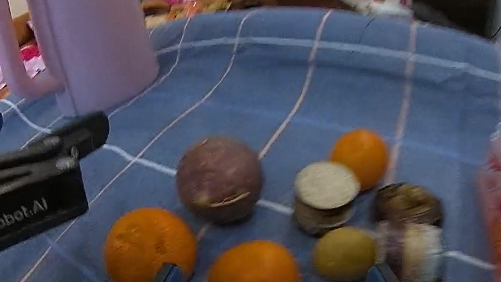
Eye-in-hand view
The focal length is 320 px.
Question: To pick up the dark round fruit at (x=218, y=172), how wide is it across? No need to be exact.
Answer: 5 centimeters wide.

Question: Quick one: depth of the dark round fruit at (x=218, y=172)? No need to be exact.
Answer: Its depth is about 16 centimeters.

